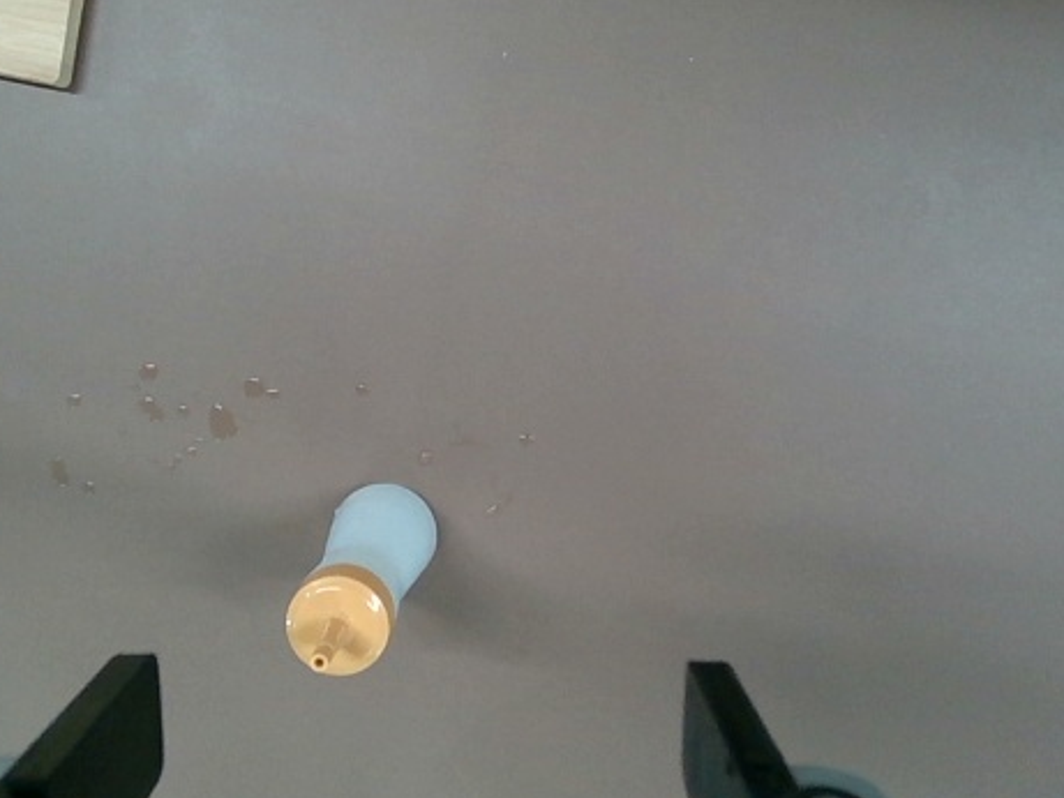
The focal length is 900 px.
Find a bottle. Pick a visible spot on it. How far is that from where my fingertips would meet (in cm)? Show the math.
Where the fingertips would meet: pixel (429, 679), depth ≈ 16.4 cm
Bottle: pixel (381, 536), depth ≈ 53.1 cm
Ahead = object depth − fingertip depth = 53.1 − 16.4 = 36.7 cm
Right of the fingertips ≈ -5.2 cm
Down from the fingertips ≈ 4.8 cm
Total distance = √(ahead² + right² + down²) = √(36.7² + (-5.2)² + 4.8²) = 37.4 cm
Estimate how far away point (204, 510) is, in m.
0.615
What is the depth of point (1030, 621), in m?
0.595
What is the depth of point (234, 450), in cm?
61.0
